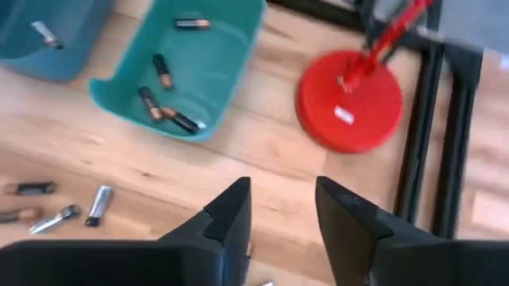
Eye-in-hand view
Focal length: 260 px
> How far are you from the green bin @ [205, 54]? Measure from the fingertips. (Unit: cm)
31.0
> Please give the three-axis offset from the jaws to the small battery @ [186, 24]. (Unit: cm)
left by 11.1, up by 8.8, forward by 30.6
> State whether the black-and-copper battery @ [145, 94] appears left or right of the gripper.
left
> Suppose you drive the end effector forward by 18cm. Would you still come up short of the black-and-copper battery @ [145, 94]?
yes
